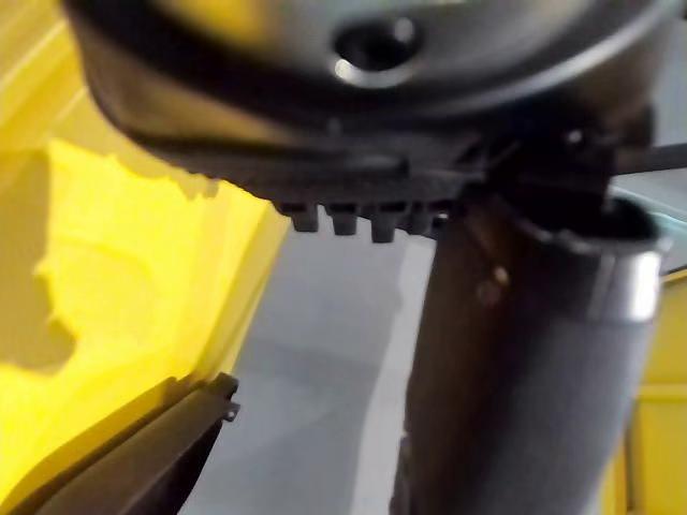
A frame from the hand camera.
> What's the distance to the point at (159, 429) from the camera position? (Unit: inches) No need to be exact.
3 inches
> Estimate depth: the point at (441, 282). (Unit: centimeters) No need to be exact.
6 centimeters
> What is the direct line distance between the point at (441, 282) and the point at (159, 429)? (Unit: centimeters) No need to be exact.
8 centimeters
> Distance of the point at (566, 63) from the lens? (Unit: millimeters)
41 millimeters
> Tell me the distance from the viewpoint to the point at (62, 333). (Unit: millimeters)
129 millimeters
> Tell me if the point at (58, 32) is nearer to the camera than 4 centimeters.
no
